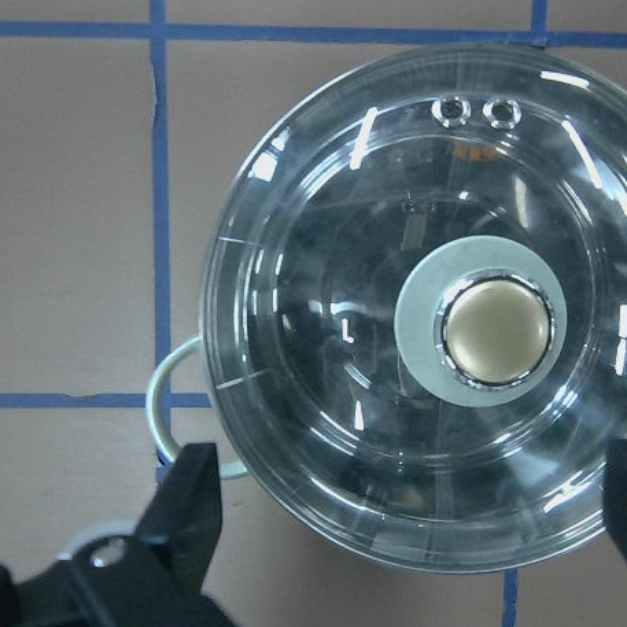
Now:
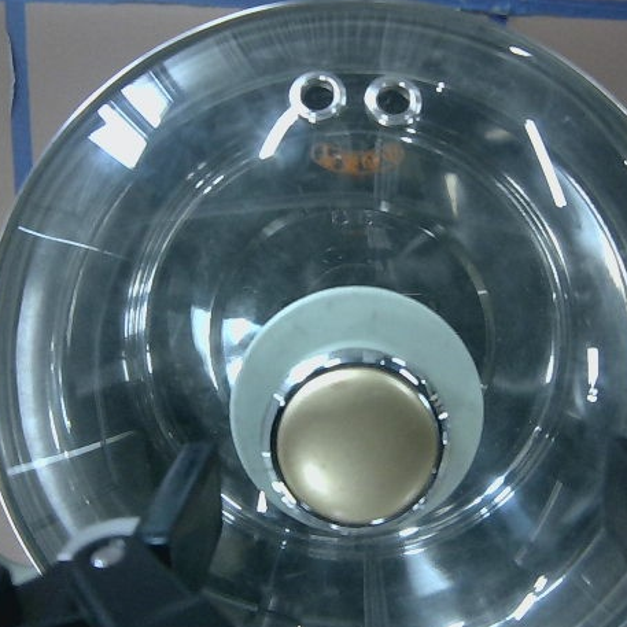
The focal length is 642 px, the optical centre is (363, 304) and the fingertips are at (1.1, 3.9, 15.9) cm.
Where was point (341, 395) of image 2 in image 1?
[488, 298]
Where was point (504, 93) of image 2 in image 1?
[570, 109]
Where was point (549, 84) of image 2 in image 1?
[602, 101]
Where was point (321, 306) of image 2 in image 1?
[458, 248]
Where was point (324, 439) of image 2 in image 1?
[478, 328]
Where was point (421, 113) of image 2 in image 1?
[520, 121]
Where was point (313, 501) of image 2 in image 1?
[471, 370]
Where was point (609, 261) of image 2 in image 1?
out of view
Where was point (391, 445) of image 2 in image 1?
[522, 327]
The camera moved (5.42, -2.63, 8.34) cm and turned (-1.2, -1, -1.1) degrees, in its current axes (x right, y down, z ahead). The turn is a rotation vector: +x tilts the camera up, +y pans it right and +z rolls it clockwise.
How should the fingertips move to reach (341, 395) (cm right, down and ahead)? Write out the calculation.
In image 1: (488, 298)
Lens distortion: small
Without the rotation = (488, 298) rotated by (1.2, 1, 1.1) degrees = (500, 287)
Parallax in x = 500 − 341 = 159 px
Pixels from centre = 500 − 363 = 137 px
Depth = (focal length × move right − pixels from centre × move ahead) / parallax = (642 × 5.42 − 137 × 8.34) / 159 = (3479.64 − 1142.58) / 159 = 2337.06 / 159 = 14.7 cm
Right of the camera = (x − centre x) × depth / focal length = (341 − 363) × 14.7 / 642 = -0.5 cm
Down from the camera = (y − centre y) × depth / focal length = (395 − 304) × 14.7 / 642 = 2.1 cm
From the fingertips = (right, down, depth) − fingertips = (-0.5, 2.1, 14.7) − (1.1, 3.9, 15.9) = (-1.6, -1.8, -1.2) cm
Would closing now pinch that exact spot? no
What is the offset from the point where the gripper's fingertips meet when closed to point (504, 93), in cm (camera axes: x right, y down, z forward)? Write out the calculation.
In image 1: (570, 109)
Lens distortion: small
Without the rotation = (570, 109) rotated by (1.2, 1, 1.1) degrees = (588, 97)
Parallax in x = 588 − 504 = 84 px
Pixels from centre = 588 − 363 = 225 px
Depth = (focal length × move right − pixels from centre × move ahead) / parallax = (642 × 5.42 − 225 × 8.34) / 84 = (3479.64 − 1876.5) / 84 = 1603.14 / 84 = 19.1 cm
Right of the camera = (x − centre x) × depth / focal length = (504 − 363) × 19.1 / 642 = 4.2 cm
Down from the camera = (y − centre y) × depth / focal length = (93 − 304) × 19.1 / 642 = -6.3 cm
From the fingertips = (right, down, depth) − fingertips = (4.2, -6.3, 19.1) − (1.1, 3.9, 15.9) = (3.1, -10.2, 3.2) cm
Would closing now pinch that exact spot? no
